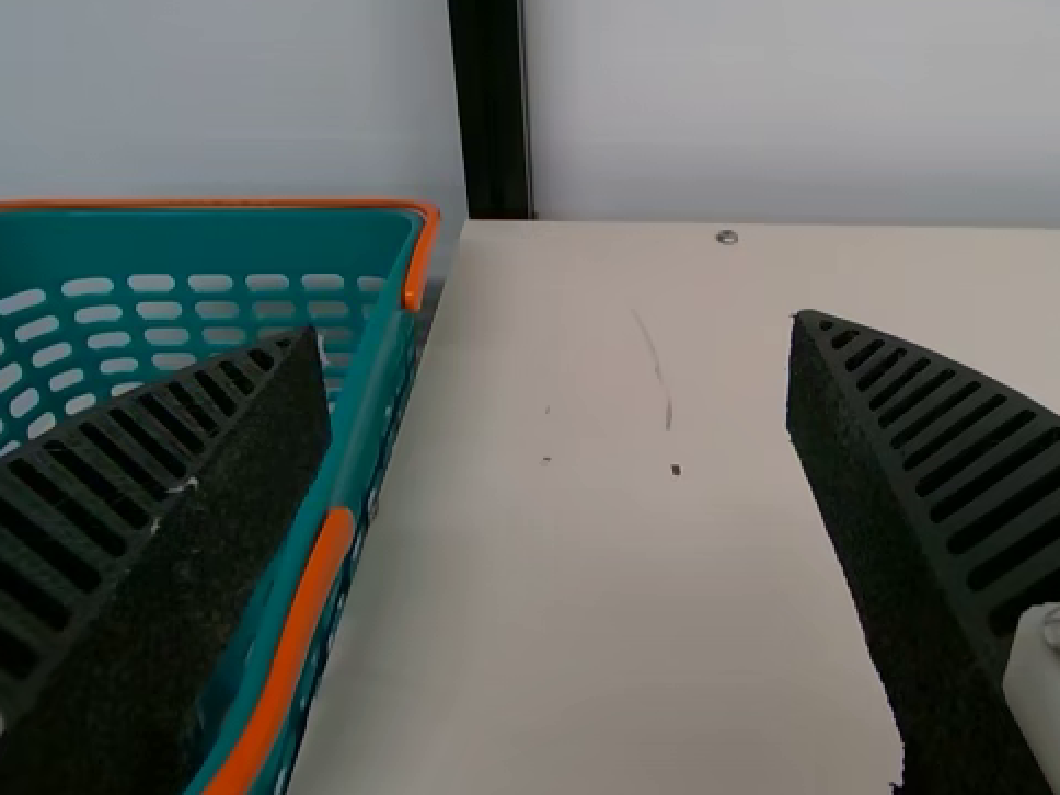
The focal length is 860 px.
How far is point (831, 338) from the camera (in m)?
0.117
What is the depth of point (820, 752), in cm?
29.8
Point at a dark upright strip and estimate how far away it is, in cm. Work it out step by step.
Pixel: (485, 40)
Opposite edges: (450, 20), (522, 16)
Span in the image = sqrt((522 - 450)^2 + (20 - 16)^2) = 72 px
True span ≈ 4.2 cm
Distance from the camera = focal length * true span / span in the image = 860 * 4.2 / 72 = 50.2 cm
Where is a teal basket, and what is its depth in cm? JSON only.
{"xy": [292, 640], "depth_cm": 25.0}
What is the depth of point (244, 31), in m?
0.535
